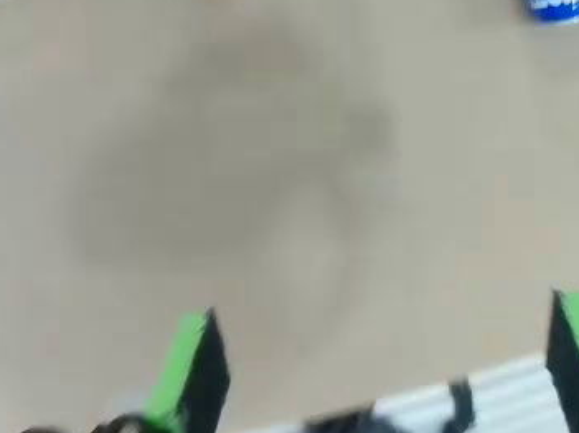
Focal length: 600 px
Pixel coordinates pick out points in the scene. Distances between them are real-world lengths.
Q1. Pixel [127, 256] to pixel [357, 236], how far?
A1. ~15.2 centimetres.

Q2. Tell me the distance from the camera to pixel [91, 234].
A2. ~37.8 centimetres.

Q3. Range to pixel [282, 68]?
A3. ~35.7 centimetres.

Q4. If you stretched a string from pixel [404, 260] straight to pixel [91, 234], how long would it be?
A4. ~21.1 centimetres.

